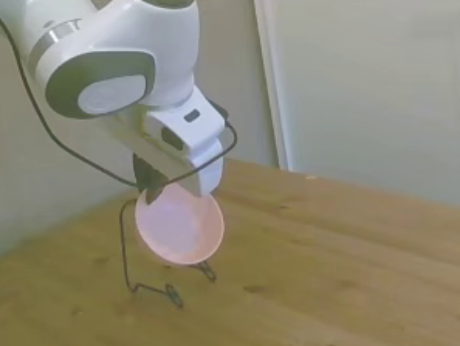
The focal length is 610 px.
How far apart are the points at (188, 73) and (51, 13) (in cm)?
15.4
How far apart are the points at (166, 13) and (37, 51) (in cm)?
13.0
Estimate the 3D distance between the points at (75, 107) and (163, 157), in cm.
17.6
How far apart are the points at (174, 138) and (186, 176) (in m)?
0.069
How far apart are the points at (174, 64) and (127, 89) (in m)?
0.059
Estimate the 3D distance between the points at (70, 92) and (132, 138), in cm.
19.8
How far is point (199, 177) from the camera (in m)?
0.720
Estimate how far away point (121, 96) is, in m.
0.618
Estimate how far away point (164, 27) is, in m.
0.619
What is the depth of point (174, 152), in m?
0.739
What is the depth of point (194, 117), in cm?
70.6
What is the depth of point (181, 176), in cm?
74.8
